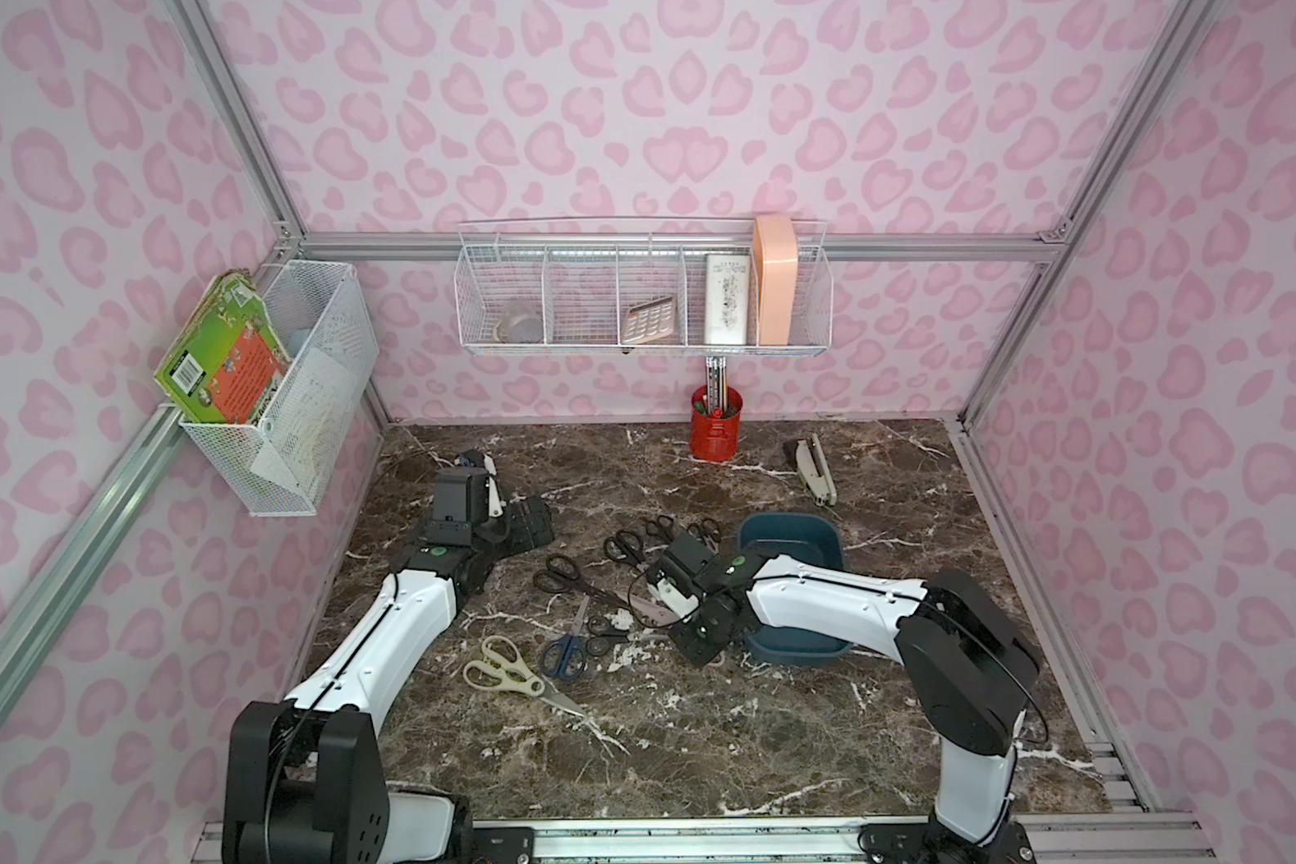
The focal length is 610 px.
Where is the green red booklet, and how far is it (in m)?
(226, 364), 0.732 m
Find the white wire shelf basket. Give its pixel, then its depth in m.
(702, 286), 0.955 m
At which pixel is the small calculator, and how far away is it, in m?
(655, 320), 0.952 m
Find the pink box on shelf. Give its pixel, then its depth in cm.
(775, 233), 84.3 cm
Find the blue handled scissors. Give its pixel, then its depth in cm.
(565, 659), 91.1 cm
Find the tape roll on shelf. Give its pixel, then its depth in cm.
(519, 326), 94.4 cm
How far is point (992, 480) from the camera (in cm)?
118.7
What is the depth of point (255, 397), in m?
0.79
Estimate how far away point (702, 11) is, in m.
0.77
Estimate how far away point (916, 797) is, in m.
0.80
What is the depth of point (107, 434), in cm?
64.9
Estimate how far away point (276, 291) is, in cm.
87.4
